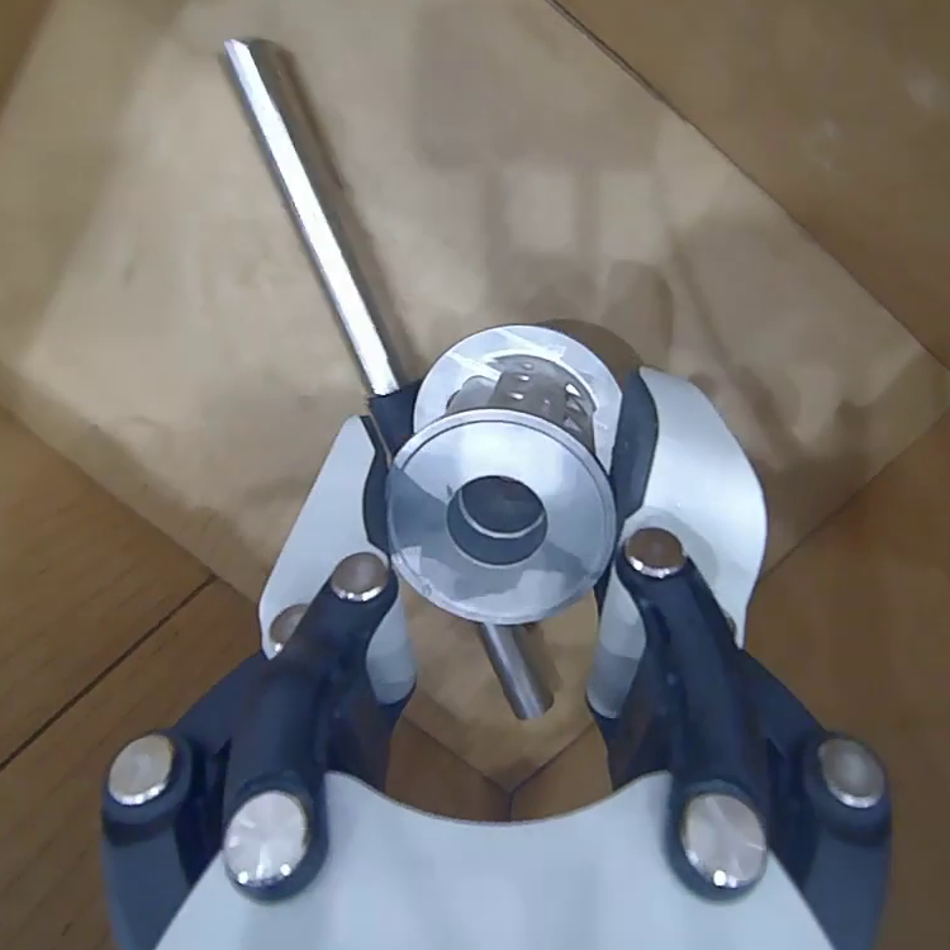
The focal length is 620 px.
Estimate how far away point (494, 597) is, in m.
0.109
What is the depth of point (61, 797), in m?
0.157
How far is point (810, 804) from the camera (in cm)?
6.5
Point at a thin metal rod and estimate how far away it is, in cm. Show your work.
Position in the image: (270, 94)
Opposite edges: (249, 41), (392, 392)
Size in the image = sqrt((392 - 249)^2 + (392 - 41)^2) = 379 px
Real size ≈ 11.3 cm
Depth = focal length * real size / size in the image = 620 * 11.3 / 379 = 18.5 cm
